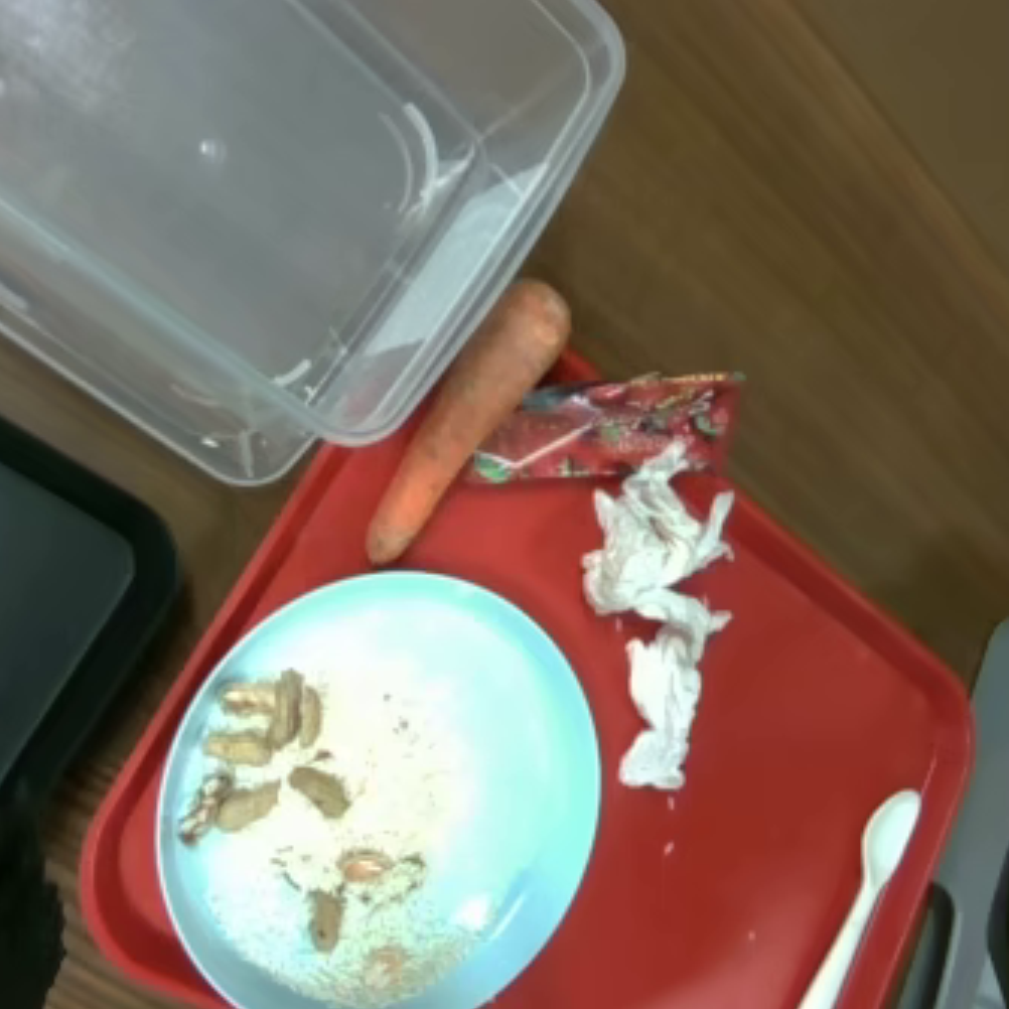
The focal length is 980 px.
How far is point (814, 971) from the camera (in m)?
0.51
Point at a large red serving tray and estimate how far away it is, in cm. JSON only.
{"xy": [660, 989], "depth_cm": 46.5}
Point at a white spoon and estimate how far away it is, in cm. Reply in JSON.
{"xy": [889, 829], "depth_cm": 53.5}
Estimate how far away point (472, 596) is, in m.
0.40
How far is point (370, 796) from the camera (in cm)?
38.9
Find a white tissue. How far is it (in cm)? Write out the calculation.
Position in the image: (660, 542)
Endpoints: (651, 786), (660, 454)
Span in the image = sqrt((660 - 651)^2 + (786 - 454)^2) = 332 px
Actual span ≈ 15.5 cm
Depth = focal length * actual span / span in the image = 980 * 15.5 / 332 = 45.8 cm
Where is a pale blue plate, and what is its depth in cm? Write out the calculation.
Position in the image: (433, 623)
Endpoints: (158, 808), (599, 808)
Span in the image = 599 - 158 = 441 px
Actual span ≈ 18.2 cm
Depth = focal length * actual span / span in the image = 980 * 18.2 / 441 = 40.4 cm
